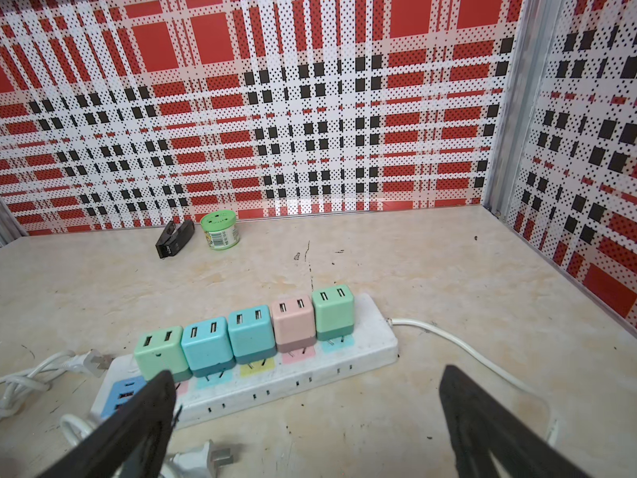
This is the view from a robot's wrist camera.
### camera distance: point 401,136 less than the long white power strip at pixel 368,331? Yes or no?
No

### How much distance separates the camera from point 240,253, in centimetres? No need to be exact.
50

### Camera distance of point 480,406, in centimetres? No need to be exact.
8

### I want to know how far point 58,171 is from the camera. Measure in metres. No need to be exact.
0.61

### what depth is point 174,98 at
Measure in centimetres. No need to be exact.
54

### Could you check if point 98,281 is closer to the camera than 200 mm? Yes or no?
No

